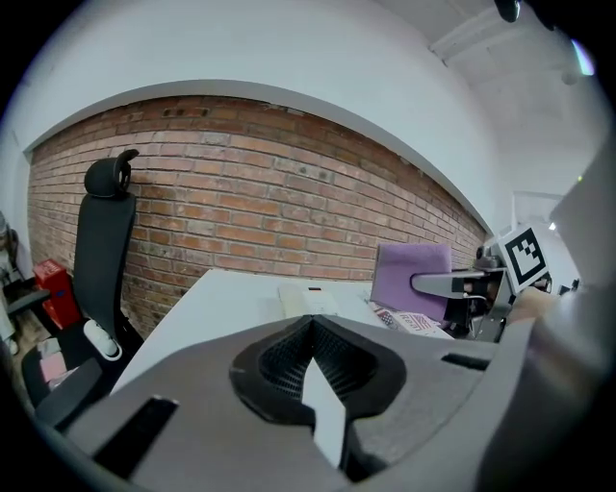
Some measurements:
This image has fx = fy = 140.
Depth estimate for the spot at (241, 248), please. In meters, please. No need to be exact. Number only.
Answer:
0.54
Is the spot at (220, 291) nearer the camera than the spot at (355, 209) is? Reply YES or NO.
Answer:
YES
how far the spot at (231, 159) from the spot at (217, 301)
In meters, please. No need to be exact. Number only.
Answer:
0.50
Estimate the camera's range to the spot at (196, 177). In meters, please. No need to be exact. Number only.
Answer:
0.44
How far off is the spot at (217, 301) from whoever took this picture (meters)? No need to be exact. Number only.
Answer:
0.35
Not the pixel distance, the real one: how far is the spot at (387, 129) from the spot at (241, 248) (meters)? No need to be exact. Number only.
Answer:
0.76
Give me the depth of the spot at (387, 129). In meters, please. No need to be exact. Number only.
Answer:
0.45
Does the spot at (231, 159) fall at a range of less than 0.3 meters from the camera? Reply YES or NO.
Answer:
NO
